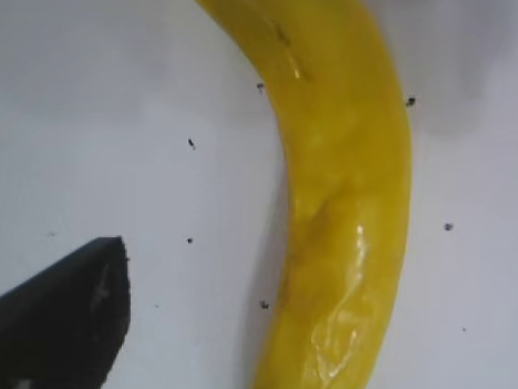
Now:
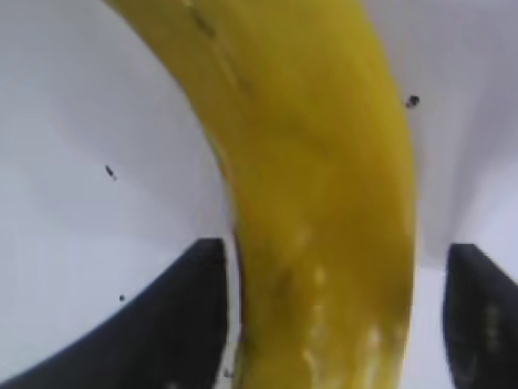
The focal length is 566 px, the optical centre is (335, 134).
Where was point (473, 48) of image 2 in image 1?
[455, 65]
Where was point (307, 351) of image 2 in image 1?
[335, 260]
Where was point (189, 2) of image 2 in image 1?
[271, 22]
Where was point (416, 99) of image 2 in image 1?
[413, 100]
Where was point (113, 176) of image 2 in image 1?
[193, 147]
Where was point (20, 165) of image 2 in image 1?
[126, 134]
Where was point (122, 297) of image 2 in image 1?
[190, 240]
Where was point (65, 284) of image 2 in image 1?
[149, 226]
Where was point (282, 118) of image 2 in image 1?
[325, 99]
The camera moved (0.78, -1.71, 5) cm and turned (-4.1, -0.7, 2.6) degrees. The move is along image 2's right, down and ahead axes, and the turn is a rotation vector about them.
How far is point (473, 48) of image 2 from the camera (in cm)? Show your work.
Match in image 1: (455, 65)
Lens distortion: small
Corrected for the turn = (455, 65) rotated by (4.1, 0.7, -2.6) degrees = (459, 18)
Parallax in y = 18 − 48 = -30 px
Pixels from centre = 18 − 134 = -116 px
Depth = (focal length × move down − pixels from centre × move ahead) / parallax = (566 × (-1.71) − (-116) × 5) / (-30) = (-967.86 − (-580)) / (-30) = -387.86 / (-30) = 12.9 cm
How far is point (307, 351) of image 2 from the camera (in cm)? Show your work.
Match in image 1: (335, 260)
Lens distortion: small
Corrected for the turn = (335, 260) rotated by (4.1, 0.7, -2.6) degrees = (347, 218)
Parallax in y = 218 − 351 = -133 px
Pixels from centre = 218 − 134 = 84 px
Depth = (focal length × move down − pixels from centre × move ahead) / parallax = (566 × (-1.71) − 84 × 5) / (-133) = (-967.86 − 420) / (-133) = -1387.86 / (-133) = 10.4 cm
